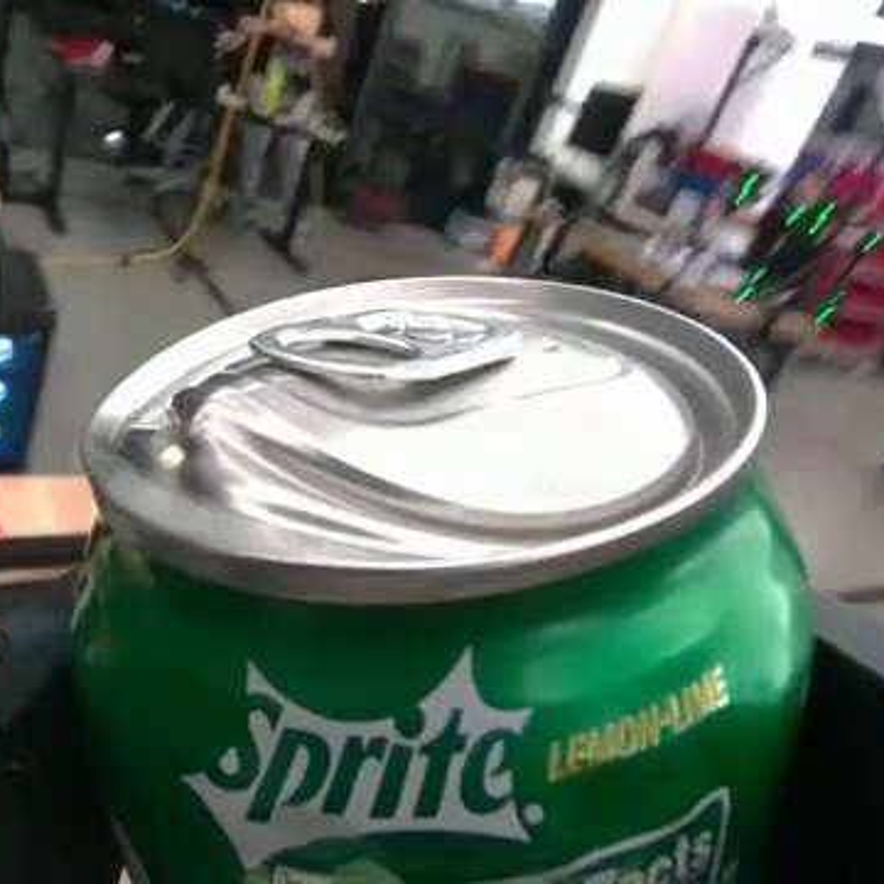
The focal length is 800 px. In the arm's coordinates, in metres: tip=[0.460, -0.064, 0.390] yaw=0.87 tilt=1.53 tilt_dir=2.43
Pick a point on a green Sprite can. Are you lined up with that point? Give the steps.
Green Sprite can: at (438, 612)
Going straight down, the gripper lands at: (442, 575)
Gap right in the image ≈ -0.013 m
Gap up in the image ≈ -0.048 m
Image right, in the arm's axes = (cos(yaw), sin(yaw)) = (cos(0.87), sin(0.87)) = (0.645, 0.764)
Image up, in the arm's axes = (-sin(yaw), cos(yaw)) = (-0.764, 0.645)
Move = gap right · image right + gap up · image up = -0.013 · (0.645, 0.764) + (-0.048) · (-0.764, 0.645) = (0.028, -0.041) m
Target = tip + move = (0.460, -0.064) + (0.028, -0.041) = (0.488, -0.105) m
Length of the move = √(0.028² + (-0.041)²) = 0.050 m
Lined up (within 0.02 m)? 0.050 ≥ 0.02, so no
